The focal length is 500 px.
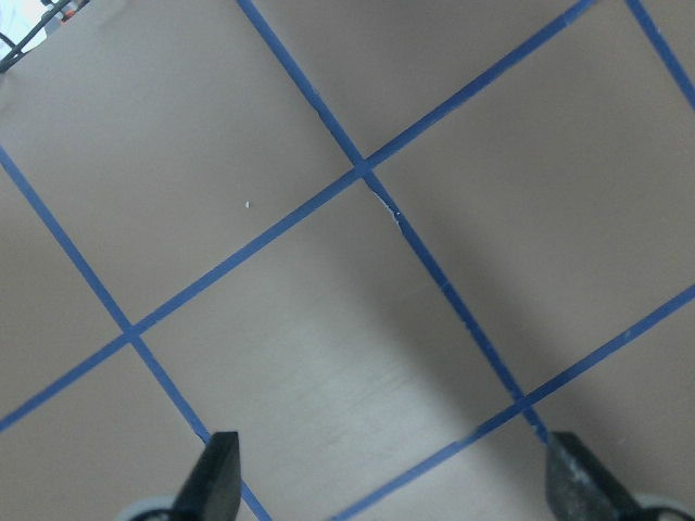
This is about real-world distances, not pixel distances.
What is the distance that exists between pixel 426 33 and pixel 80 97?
28.7 cm

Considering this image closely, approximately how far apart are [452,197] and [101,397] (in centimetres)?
34.6

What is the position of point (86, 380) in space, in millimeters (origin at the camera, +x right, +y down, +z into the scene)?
(-229, 102, 437)

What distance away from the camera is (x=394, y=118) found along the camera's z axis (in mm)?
407

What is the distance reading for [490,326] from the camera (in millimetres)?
420

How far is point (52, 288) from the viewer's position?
0.43 meters

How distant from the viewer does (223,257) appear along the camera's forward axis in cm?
42.1

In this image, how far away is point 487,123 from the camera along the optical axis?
1.329 feet

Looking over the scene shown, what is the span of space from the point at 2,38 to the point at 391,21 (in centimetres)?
31.8

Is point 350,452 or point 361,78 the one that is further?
point 350,452

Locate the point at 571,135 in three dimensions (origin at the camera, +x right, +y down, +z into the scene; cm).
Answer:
(17.7, -10.2, 40.4)

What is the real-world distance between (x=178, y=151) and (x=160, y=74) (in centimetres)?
6.4

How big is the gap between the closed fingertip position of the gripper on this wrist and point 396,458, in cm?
29.6

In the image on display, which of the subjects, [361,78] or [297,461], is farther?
[297,461]

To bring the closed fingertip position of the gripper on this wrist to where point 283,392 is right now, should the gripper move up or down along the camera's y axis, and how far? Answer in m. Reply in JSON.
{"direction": "down", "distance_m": 0.054}

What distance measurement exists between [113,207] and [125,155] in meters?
0.04

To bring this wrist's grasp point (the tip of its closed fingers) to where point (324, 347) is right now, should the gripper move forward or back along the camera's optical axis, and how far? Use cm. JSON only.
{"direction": "forward", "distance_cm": 26.6}

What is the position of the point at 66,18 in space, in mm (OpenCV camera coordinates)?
(-233, -201, 412)

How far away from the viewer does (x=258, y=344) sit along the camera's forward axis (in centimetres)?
42.7

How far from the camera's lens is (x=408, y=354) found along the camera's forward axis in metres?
0.42

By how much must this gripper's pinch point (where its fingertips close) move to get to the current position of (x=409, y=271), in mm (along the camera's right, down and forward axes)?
(37, -50, 258)

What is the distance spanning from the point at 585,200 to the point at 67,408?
1.554 feet

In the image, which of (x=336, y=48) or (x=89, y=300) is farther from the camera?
(x=89, y=300)

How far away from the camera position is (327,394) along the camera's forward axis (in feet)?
1.41

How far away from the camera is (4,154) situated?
16.63 inches
